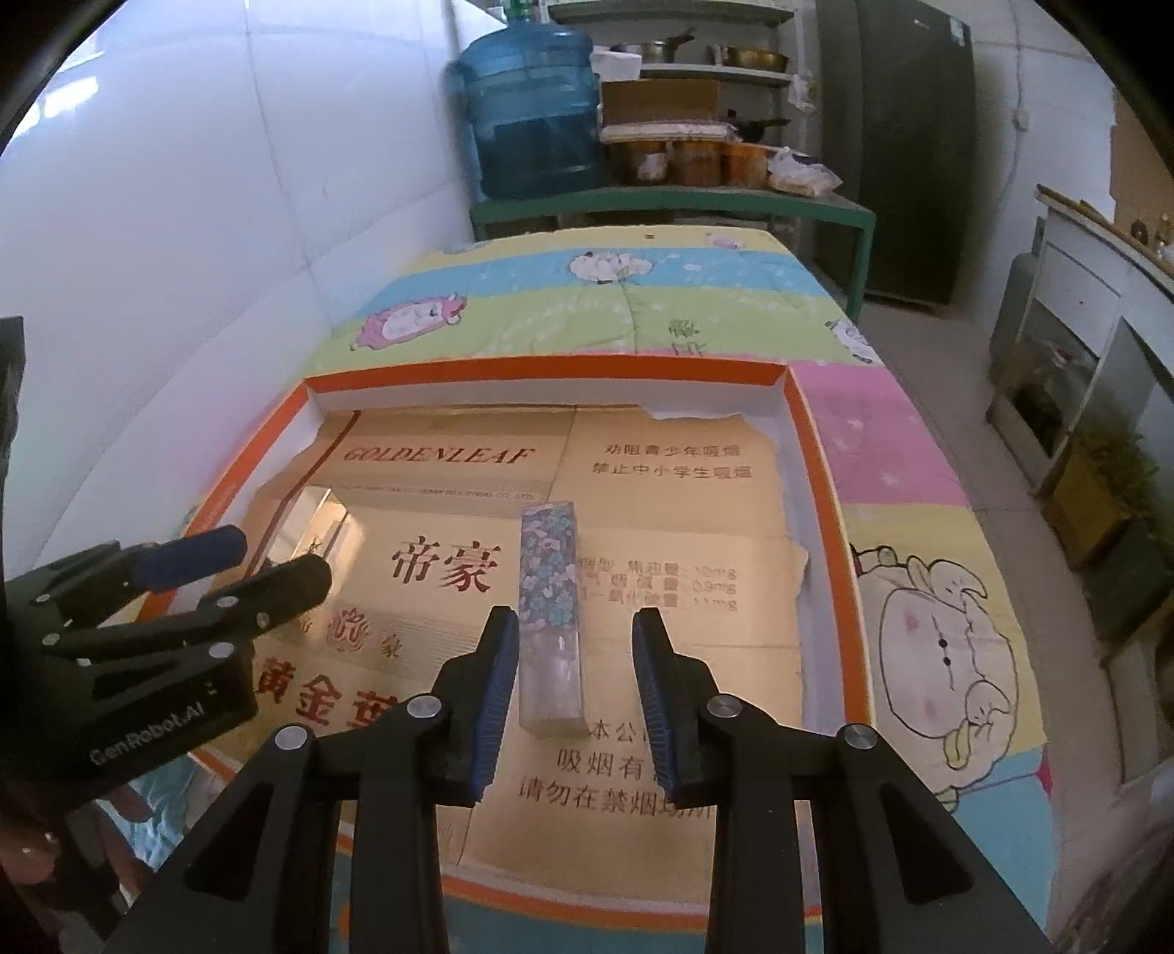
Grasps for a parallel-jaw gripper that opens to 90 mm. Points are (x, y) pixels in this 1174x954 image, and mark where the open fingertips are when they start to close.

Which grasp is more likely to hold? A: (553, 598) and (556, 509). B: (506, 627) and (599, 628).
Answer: B

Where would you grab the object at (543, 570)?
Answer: [[495, 622], [613, 615]]

